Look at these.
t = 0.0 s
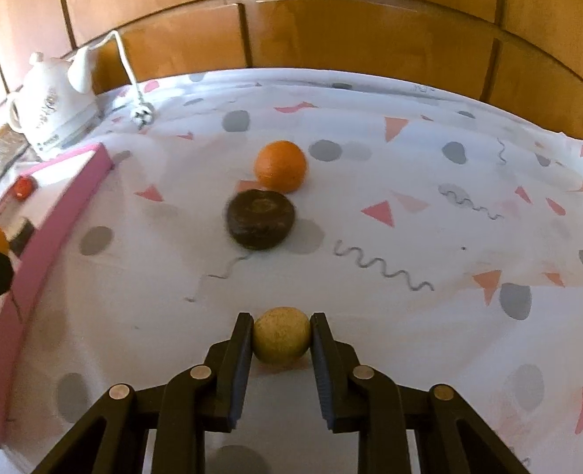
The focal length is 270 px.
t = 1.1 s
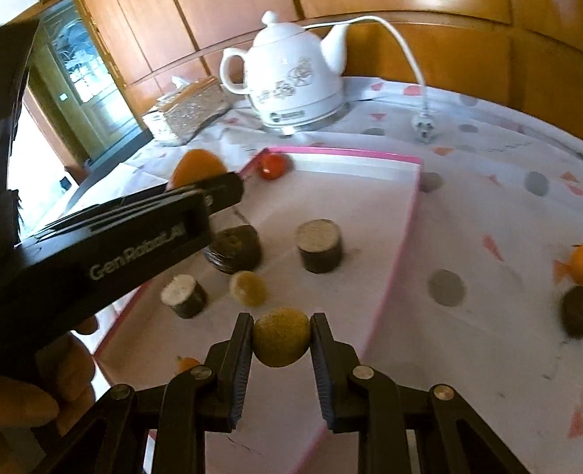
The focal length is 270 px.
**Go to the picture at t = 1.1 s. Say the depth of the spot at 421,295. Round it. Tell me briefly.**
The depth is 17 cm.

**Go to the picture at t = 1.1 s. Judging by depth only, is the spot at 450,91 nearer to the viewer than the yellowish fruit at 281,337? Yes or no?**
No.

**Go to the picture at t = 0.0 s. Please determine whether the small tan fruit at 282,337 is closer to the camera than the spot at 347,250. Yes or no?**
Yes.

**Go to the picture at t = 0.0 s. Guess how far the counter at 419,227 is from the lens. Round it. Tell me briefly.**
The counter at 419,227 sits about 18 cm away.

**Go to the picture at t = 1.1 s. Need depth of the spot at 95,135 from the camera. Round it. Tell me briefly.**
Maybe 283 cm.

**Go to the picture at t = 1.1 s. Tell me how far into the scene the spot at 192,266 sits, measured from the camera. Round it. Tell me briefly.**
About 25 cm from the camera.

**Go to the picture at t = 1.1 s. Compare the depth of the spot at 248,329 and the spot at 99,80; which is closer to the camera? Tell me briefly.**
The closer one is the spot at 248,329.

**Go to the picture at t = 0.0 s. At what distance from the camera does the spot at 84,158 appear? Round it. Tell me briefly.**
I'd estimate 23 cm.

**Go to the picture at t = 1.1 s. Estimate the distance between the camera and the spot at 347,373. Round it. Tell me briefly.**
I'd say 8 cm.

